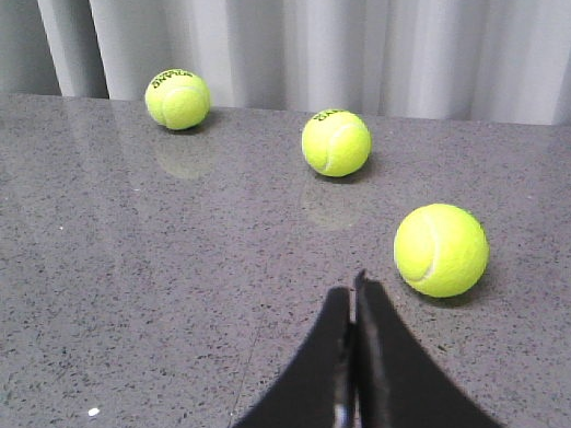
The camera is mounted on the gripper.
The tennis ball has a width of 6.7 cm.
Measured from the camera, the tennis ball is 36.5 cm away.
